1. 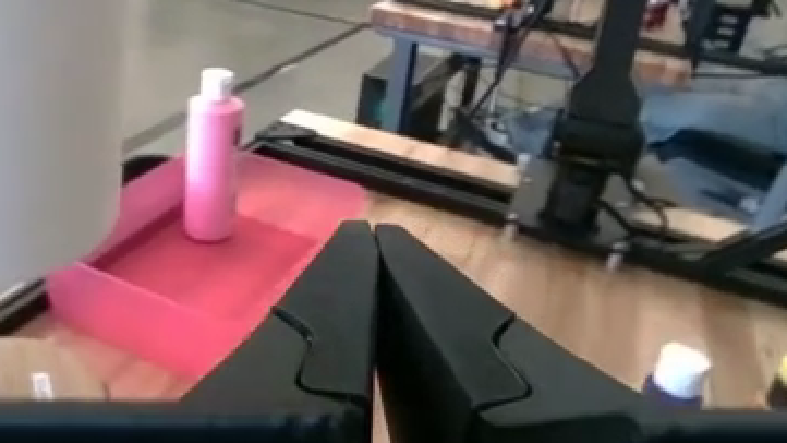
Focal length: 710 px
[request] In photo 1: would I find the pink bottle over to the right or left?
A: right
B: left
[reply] B
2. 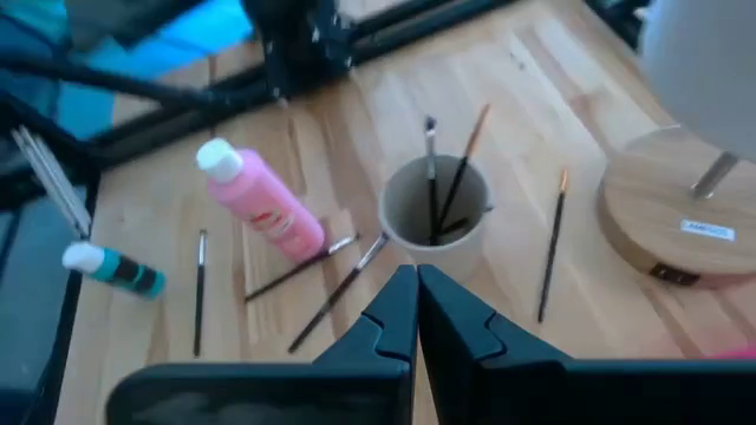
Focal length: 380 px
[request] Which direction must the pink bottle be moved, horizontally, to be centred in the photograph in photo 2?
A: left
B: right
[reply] B
